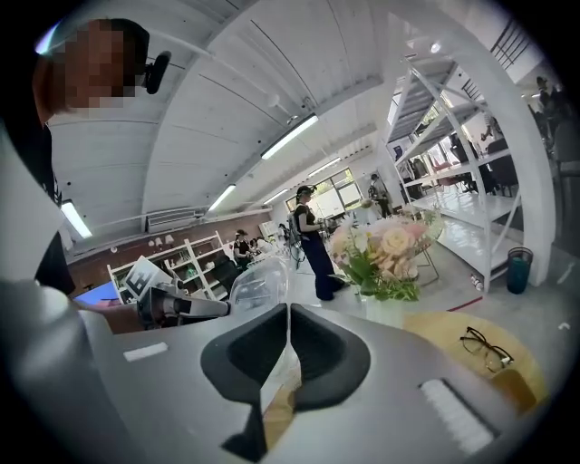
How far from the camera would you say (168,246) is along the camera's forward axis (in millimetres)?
2785

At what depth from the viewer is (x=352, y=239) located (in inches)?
7.50

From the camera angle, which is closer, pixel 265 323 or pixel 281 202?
pixel 265 323

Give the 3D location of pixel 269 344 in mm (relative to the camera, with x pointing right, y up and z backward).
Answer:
(-15, -79, -84)

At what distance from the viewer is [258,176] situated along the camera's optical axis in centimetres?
364.1

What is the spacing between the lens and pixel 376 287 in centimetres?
17.9

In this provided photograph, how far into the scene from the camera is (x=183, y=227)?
3584 millimetres

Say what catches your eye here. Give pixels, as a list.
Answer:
- clear container (256, 280)

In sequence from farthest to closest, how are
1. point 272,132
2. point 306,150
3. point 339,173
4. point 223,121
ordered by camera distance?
1. point 339,173
2. point 306,150
3. point 272,132
4. point 223,121

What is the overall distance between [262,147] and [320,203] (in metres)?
2.940

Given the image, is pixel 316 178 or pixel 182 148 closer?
pixel 182 148

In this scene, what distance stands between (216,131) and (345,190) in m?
4.303

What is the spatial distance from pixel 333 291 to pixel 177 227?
4.465 metres

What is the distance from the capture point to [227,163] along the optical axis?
2502 mm

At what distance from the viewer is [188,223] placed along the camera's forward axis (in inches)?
145.05

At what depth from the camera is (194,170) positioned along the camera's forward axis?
2166mm

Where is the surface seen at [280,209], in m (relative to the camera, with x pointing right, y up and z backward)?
(-0.311, 0.905, -4.565)

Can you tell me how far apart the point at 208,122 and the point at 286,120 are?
130.8 centimetres
